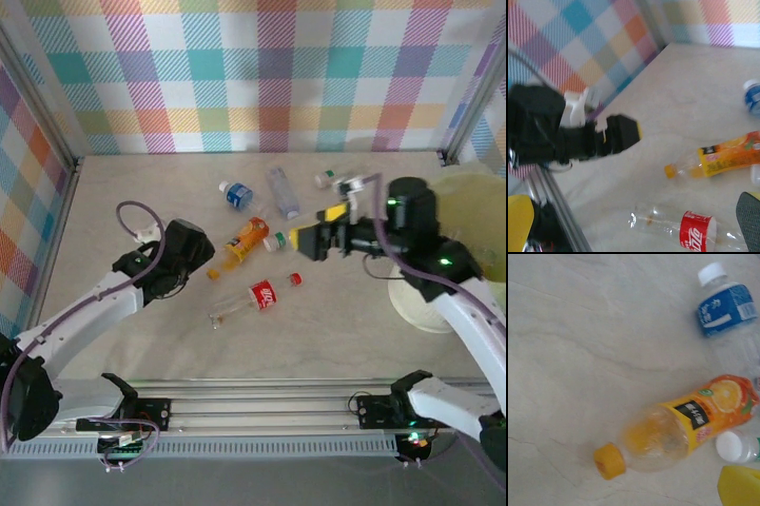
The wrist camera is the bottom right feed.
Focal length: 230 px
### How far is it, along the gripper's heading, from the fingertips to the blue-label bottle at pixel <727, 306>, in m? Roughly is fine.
0.23m.

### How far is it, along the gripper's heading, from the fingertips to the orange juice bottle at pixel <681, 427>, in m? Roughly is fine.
0.11m.

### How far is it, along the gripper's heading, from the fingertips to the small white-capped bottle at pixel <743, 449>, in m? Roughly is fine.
0.14m.

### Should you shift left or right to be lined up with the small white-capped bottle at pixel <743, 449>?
Going by the photo, right.

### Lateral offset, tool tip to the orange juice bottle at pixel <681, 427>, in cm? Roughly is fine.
My estimate is 8cm right.

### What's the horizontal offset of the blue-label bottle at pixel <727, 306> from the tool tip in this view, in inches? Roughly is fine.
6in right.

